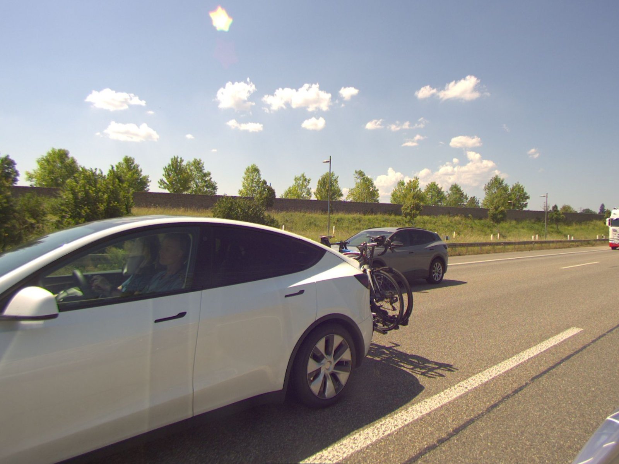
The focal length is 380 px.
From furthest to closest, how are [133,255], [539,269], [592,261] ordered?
[592,261]
[539,269]
[133,255]

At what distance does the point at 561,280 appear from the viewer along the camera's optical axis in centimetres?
1177

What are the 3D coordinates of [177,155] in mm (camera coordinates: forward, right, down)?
(44533, -15289, -8582)

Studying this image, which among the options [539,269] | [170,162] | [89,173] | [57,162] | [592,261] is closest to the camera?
[539,269]

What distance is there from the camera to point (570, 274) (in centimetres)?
1338

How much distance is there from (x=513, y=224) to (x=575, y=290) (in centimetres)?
6581

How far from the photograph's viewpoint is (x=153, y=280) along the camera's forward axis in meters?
3.91

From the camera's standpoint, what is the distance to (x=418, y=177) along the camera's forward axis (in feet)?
205

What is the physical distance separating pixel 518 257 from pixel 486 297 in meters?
15.1

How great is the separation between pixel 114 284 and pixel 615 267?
18740 mm

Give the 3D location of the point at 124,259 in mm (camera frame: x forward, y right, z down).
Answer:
(2436, -1171, 167)

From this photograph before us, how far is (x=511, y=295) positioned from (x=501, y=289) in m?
0.88

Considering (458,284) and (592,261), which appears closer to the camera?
(458,284)

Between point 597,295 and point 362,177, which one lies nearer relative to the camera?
point 597,295

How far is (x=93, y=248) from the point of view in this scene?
346cm

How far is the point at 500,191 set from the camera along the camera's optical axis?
7263 centimetres

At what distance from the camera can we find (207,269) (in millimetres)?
3364

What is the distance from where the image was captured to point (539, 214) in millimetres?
75702

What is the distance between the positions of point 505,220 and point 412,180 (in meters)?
20.5

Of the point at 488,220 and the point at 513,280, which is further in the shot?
the point at 488,220

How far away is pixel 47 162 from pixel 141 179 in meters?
13.1

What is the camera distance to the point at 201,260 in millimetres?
2694

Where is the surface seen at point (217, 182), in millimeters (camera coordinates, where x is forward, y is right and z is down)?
(68543, -16501, -8592)
